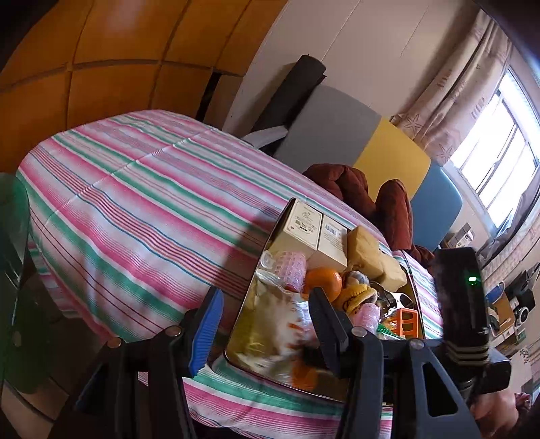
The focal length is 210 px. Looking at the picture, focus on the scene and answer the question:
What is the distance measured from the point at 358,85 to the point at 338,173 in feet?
2.874

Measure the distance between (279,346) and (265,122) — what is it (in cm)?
113.0

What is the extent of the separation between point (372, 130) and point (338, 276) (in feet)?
3.115

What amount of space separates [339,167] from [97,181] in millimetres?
544

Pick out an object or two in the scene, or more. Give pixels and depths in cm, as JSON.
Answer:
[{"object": "striped tablecloth", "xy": [135, 203], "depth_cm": 24.2}]

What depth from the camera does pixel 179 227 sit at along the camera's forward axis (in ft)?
0.818

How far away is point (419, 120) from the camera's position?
2.615ft

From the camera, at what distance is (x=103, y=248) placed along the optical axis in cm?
17.7

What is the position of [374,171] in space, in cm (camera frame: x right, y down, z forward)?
(54.6, -32.8, 90.6)

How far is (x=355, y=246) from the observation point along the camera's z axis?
265mm

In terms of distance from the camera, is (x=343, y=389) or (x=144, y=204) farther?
(x=144, y=204)

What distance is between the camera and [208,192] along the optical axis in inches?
12.72

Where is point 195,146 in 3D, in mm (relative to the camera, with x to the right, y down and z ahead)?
(-159, -203, 423)

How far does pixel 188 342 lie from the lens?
0.071m

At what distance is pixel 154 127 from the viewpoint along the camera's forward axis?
418 mm

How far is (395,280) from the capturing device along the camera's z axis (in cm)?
26.7

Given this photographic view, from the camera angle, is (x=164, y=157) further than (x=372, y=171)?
No

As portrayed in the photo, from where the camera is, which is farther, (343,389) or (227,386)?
(227,386)
